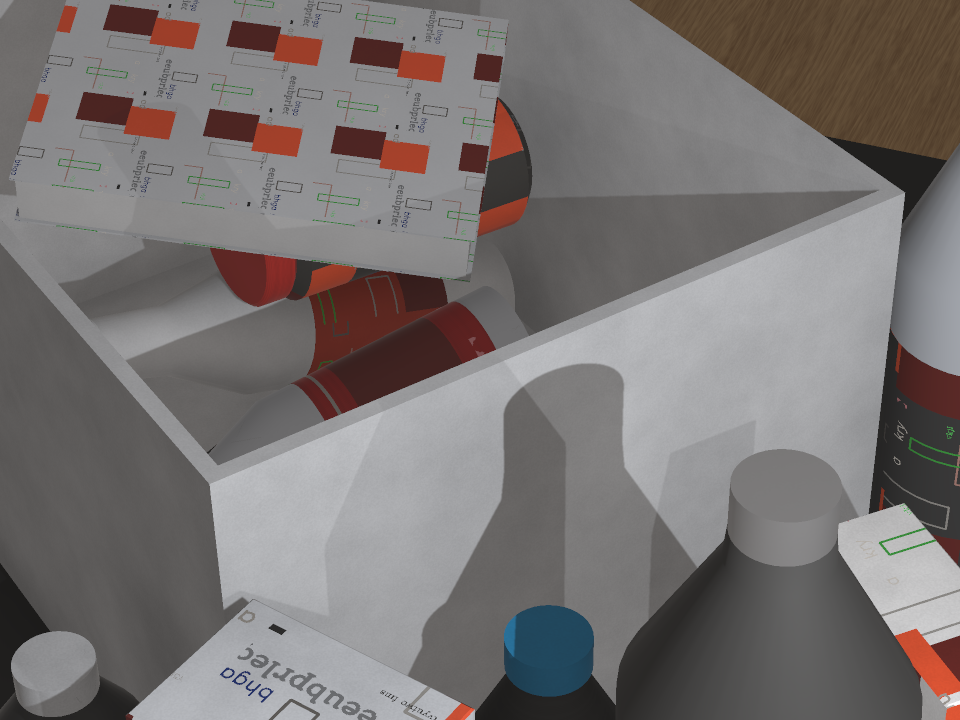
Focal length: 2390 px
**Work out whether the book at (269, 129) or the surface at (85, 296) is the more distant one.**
surface at (85, 296)

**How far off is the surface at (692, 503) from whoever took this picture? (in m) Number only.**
0.940

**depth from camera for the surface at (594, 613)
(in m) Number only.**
0.942

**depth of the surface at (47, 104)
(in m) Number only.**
1.012

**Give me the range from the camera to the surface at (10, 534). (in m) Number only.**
1.044

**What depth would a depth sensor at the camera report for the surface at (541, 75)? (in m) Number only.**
1.105

